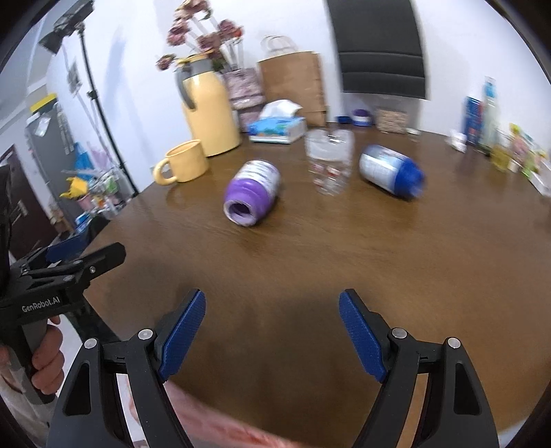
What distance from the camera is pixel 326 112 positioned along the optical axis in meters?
0.613

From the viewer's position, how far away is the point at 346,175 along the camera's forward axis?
0.949 ft

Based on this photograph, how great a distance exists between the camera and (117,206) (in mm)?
1519

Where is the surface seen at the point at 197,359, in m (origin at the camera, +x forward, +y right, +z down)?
(0.166, -0.071, 0.120)

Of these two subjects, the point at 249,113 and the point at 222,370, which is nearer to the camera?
the point at 222,370

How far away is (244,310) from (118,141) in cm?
168.1

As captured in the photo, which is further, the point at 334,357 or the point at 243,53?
the point at 243,53

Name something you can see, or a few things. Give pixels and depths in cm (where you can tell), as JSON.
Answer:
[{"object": "blue cup", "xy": [390, 176], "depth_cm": 25.7}, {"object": "clear glass cup", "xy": [329, 160]}]

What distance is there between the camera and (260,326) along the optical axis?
0.185 metres

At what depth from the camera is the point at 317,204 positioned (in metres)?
0.305

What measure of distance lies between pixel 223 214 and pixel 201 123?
334 millimetres

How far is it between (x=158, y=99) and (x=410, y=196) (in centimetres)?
119.2

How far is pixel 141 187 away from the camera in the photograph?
4.773 feet

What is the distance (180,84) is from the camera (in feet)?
1.281

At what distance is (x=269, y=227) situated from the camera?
0.288 m

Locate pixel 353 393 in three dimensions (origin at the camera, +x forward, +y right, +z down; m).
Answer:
(0.122, 0.064, 0.126)

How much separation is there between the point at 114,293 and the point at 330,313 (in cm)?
30.1

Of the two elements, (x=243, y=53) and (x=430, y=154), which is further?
(x=243, y=53)
